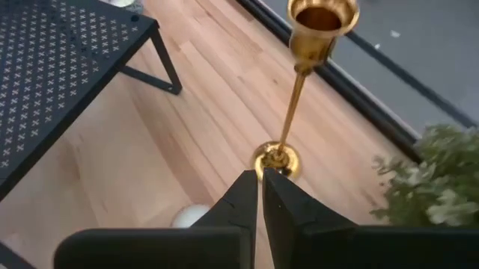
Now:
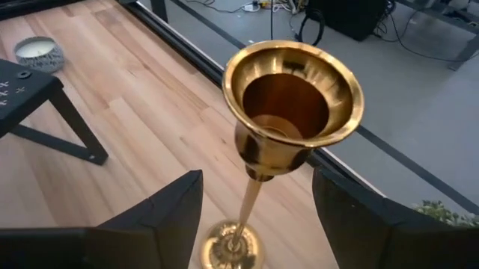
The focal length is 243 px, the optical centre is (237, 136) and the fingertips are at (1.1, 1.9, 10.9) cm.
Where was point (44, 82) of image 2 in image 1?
[148, 23]
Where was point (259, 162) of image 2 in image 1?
[301, 54]
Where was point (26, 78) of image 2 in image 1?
[136, 21]
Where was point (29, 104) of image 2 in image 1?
[140, 40]
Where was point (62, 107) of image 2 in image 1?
[157, 45]
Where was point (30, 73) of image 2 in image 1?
[138, 17]
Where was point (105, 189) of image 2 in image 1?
[182, 113]
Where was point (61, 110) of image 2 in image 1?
[157, 47]
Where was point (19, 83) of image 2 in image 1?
[132, 24]
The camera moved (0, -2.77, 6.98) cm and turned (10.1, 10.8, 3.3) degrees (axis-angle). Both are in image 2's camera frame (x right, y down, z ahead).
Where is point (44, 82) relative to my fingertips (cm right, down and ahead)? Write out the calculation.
In image 1: (148, 23)
Lens distortion: small
Without the rotation = (148, 23) rotated by (-10.1, -10.8, -3.3) degrees = (94, 71)
Shift in x = 94 - 44 = 50 px
Pixels from centre = 94 - 237 = -143 px
Depth = (focal length * move right - pixels from centre * move ahead) / shift = (243 * 0 - (-143) * 6.98) / 50 = (0 - (-998.14)) / 50 = 998.14 / 50 = 20.0 cm
Right of the camera: about -16.1 cm
Down from the camera: about -4.5 cm
Offset = (right, down, depth) - fingertips = (-16.1, -4.5, 20.0) - (1.1, 1.9, 10.9) = (-17.2, -6.4, 9.1) cm
Between the fingers? no
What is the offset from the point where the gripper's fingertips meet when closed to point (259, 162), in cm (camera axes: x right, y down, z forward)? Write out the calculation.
In image 1: (301, 54)
Lens distortion: small
Without the rotation = (301, 54) rotated by (-10.1, -10.8, -3.3) degrees = (249, 99)
Shift in y = 99 - 162 = -63 px
Pixels from centre = 99 - 136 = -37 px
Depth = (focal length * move down - pixels from centre * move ahead) / shift = (243 * (-2.77) - (-37) * 6.98) / (-63) = (-673.11 - (-258.26)) / (-63) = -414.85 / (-63) = 6.6 cm
Right of the camera = (x - centre x) * depth / focal length = (259 - 237) * 6.6 / 243 = 0.6 cm
Down from the camera = (y - centre y) * depth / focal length = (162 - 136) * 6.6 / 243 = 0.7 cm
Offset = (right, down, depth) - fingertips = (0.6, 0.7, 6.6) - (1.1, 1.9, 10.9) = (-0.5, -1.2, -4.3) cm
Between the fingers? no
